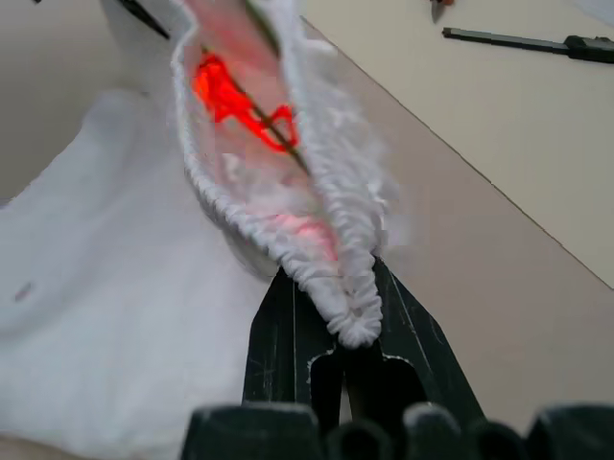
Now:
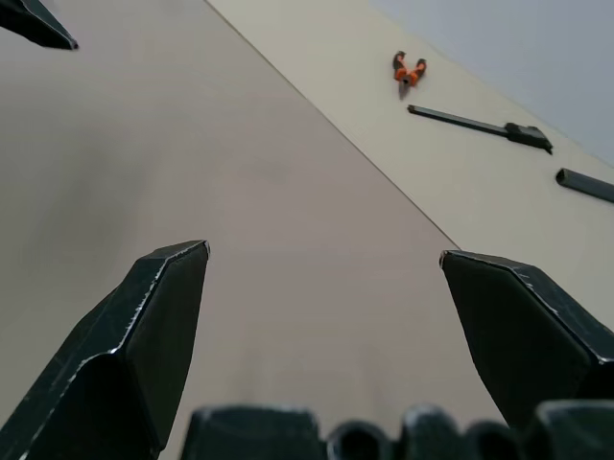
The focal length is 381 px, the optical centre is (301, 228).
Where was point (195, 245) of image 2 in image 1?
on the gripper
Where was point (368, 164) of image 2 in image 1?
[392, 107]
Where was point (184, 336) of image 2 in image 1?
on the gripper
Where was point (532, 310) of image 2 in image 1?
on the gripper
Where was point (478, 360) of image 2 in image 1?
on the gripper
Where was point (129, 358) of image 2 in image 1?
on the gripper
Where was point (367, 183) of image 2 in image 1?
[390, 131]
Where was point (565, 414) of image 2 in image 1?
on the gripper
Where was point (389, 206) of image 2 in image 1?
[417, 157]
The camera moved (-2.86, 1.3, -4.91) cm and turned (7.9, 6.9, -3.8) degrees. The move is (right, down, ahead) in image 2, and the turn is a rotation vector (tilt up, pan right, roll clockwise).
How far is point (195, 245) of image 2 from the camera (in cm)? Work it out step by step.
In image 1: it moves with the camera, so can't triangulate
Estimated depth ~ 9.2 cm
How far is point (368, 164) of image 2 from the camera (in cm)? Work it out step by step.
In image 1: (392, 107)
Lens distortion: small
With the camera's turn undone = (392, 107) rotated by (-7.9, -6.9, 3.8) degrees = (348, 169)
Parallax in x = 348 - 368 = -20 px
Pixels from centre = 348 - 301 = 47 px
Depth = (focal length * move right - pixels from centre * move ahead) / parallax = (381 * (-2.86) - 47 * (-4.91)) / (-20) = (-1089.66 - (-230.77)) / (-20) = -858.89 / (-20) = 42.9 cm
